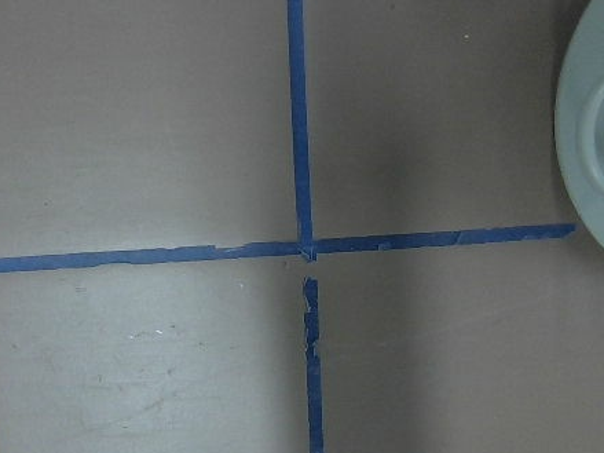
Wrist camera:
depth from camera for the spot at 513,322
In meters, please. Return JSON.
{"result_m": 0.456}
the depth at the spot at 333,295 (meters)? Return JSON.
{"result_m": 0.442}
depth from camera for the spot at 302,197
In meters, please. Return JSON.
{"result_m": 0.431}
